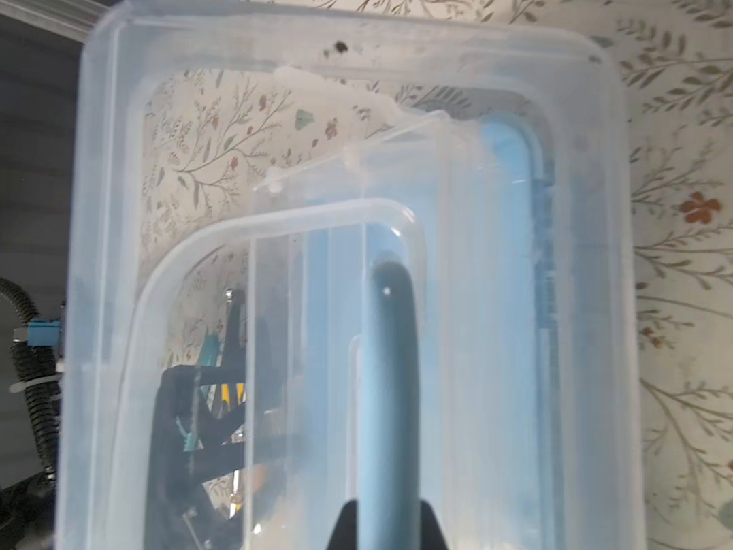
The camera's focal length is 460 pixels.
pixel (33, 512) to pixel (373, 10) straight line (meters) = 0.38
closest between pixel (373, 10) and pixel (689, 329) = pixel (689, 329)
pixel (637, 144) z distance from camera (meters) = 0.22
